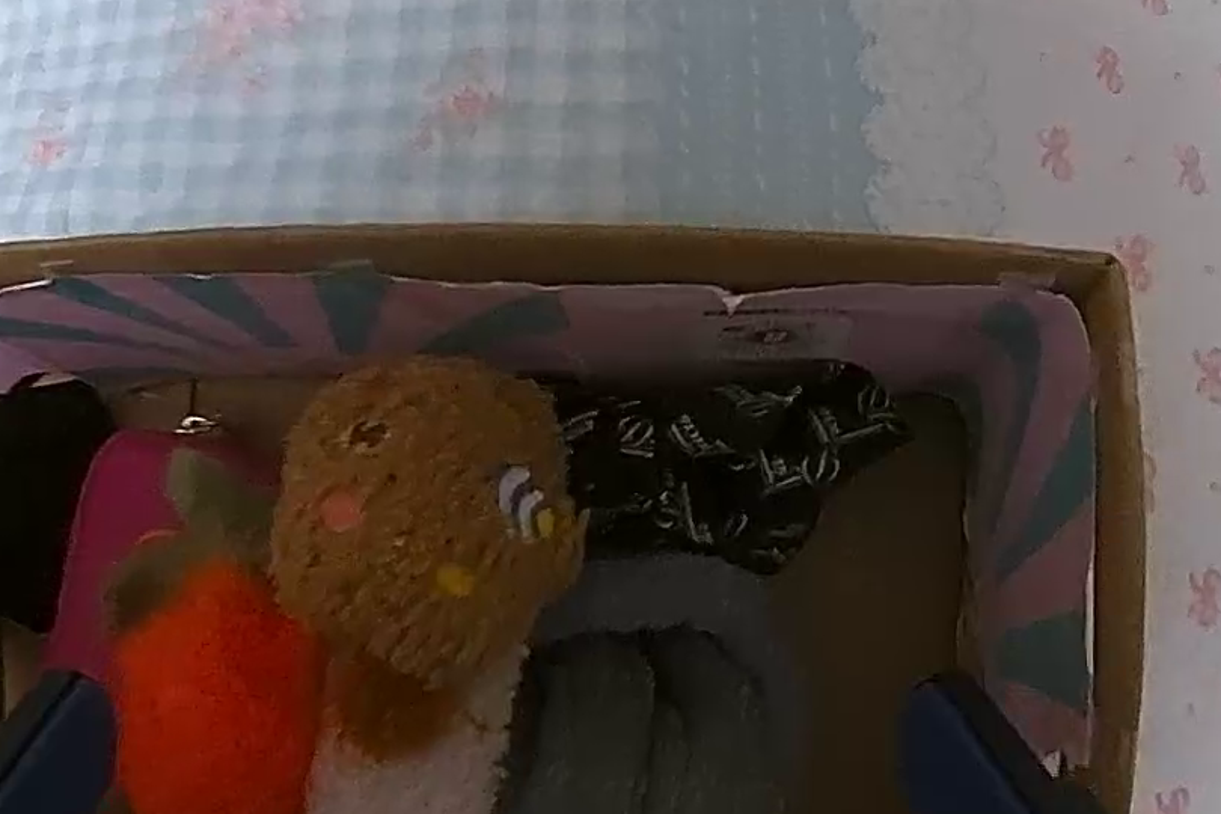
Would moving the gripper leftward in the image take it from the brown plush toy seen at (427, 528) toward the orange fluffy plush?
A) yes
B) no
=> A
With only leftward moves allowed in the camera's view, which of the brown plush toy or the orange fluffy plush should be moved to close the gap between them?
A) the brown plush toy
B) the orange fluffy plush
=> A
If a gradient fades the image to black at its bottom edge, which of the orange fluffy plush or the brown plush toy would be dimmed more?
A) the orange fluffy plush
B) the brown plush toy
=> A
